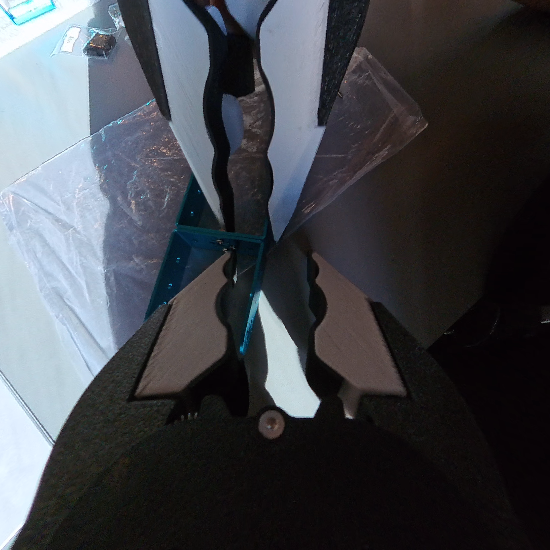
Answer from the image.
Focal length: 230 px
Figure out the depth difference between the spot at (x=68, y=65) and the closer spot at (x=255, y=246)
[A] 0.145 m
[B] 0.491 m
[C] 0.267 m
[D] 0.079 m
[D]
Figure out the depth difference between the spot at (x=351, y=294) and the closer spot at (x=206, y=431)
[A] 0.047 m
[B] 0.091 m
[A]
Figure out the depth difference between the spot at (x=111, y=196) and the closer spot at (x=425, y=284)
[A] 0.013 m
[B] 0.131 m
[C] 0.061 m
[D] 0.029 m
[D]
